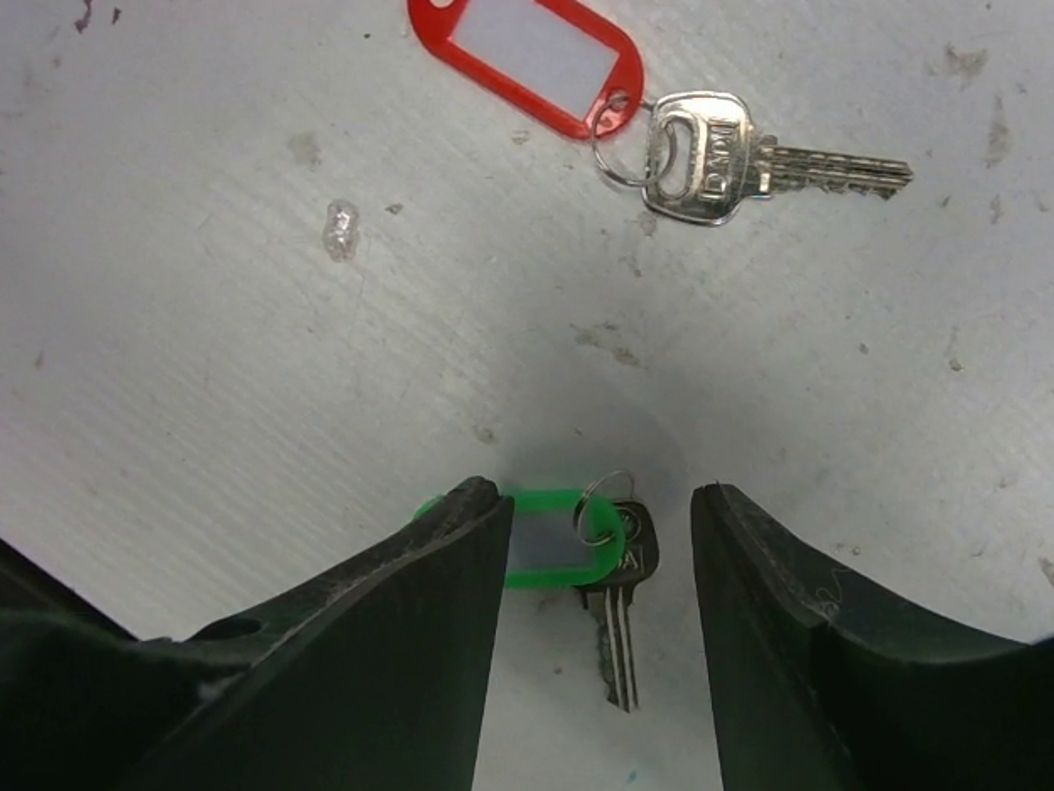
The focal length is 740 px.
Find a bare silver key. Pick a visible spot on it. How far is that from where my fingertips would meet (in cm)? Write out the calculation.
Where the fingertips would meet: pixel (596, 493), depth ≈ 14.9 cm
Bare silver key: pixel (744, 167), depth ≈ 14.5 cm
Forward = object depth − fingertip depth = 14.5 − 14.9 = -0.4 cm
Right of the fingertips ≈ 2.9 cm
Down from the fingertips ≈ -6.5 cm
Straight-line distance = √(forward² + right² + down²) = √((-0.4)² + 2.9² + (-6.5)²) = 7.1 cm
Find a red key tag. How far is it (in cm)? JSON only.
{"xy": [535, 49], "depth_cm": 14.1}
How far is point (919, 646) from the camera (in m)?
0.063
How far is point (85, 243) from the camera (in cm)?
15.2
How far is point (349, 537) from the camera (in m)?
0.166
